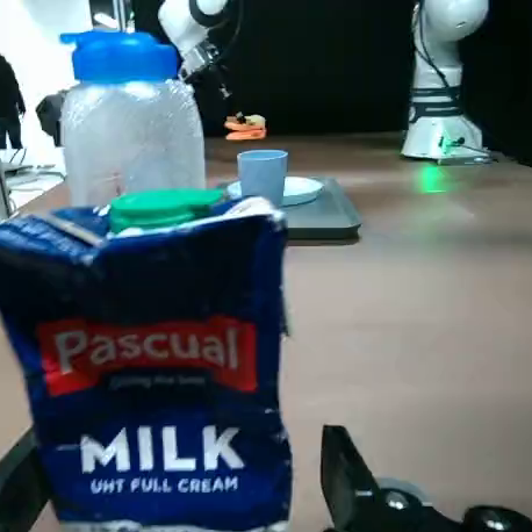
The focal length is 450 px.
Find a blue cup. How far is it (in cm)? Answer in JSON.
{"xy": [264, 167], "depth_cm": 68.6}
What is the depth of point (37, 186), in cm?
113.6
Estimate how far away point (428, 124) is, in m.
1.18
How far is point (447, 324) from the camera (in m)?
0.43
